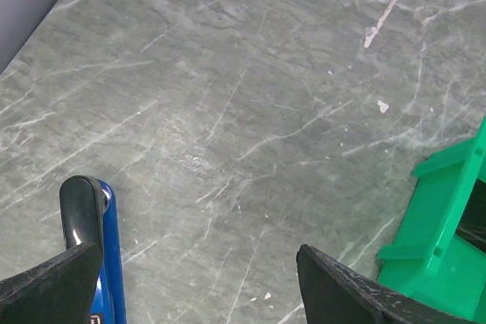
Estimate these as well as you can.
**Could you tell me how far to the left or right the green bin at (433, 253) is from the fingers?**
Right 0.162 meters

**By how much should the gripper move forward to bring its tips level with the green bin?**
Around 0.072 meters

